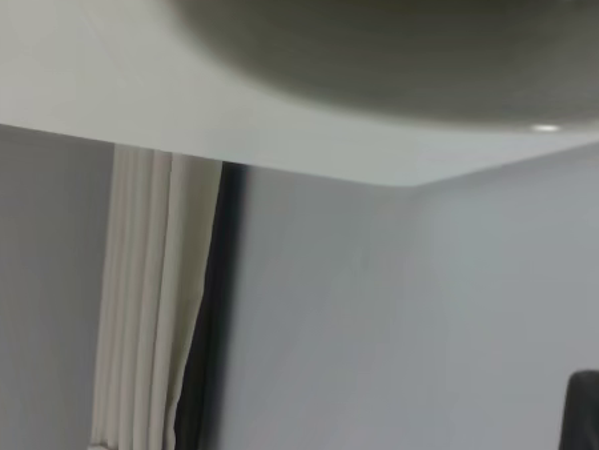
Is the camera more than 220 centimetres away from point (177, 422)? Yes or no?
No
